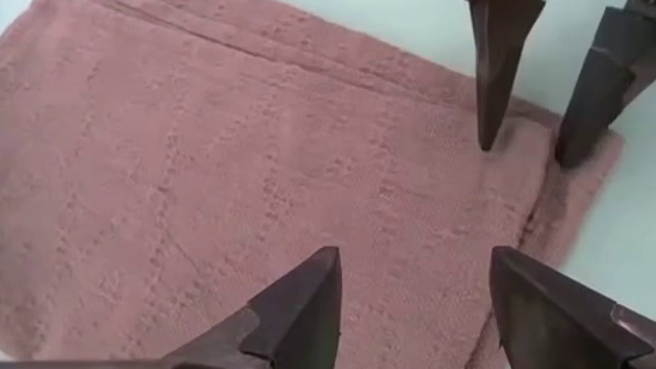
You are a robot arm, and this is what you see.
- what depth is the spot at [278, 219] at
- 0.247 m
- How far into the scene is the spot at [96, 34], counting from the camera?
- 0.333 m
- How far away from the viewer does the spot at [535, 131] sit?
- 0.227 m
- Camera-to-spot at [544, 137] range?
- 0.225 m
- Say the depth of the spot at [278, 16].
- 0.297 m
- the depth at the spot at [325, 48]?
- 0.281 m
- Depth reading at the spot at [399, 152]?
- 0.245 m
